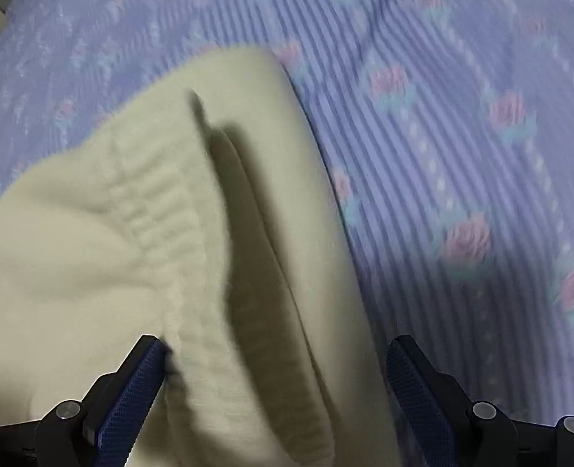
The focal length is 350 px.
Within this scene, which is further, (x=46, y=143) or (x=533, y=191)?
(x=46, y=143)

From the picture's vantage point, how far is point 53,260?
0.148m

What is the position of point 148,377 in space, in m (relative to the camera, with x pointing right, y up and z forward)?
(-0.042, -0.044, 0.094)

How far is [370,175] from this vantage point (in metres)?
0.144

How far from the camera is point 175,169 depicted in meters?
0.111

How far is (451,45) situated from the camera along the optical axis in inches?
5.50

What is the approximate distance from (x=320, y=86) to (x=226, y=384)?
14.3 cm

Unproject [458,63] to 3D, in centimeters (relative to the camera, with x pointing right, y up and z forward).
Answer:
(8.3, 8.1, 13.7)

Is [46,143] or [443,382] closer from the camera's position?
[443,382]

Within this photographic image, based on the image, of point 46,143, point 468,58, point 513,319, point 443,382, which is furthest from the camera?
point 46,143

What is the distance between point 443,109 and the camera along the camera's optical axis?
136 millimetres

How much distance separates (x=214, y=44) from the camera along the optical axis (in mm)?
201

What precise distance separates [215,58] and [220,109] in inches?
1.37

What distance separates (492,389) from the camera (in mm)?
108

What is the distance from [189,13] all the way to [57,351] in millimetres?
251

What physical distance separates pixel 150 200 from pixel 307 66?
112 millimetres

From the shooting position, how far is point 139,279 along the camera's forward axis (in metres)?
0.130

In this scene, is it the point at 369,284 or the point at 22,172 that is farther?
the point at 22,172

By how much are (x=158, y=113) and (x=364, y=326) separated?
0.110m

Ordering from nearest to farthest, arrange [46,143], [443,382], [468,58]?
1. [443,382]
2. [468,58]
3. [46,143]

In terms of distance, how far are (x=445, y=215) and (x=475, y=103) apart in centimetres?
5.5

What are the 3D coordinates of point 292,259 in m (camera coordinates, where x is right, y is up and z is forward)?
(0.002, -0.010, 0.132)

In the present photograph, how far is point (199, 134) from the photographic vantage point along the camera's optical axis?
0.355 ft
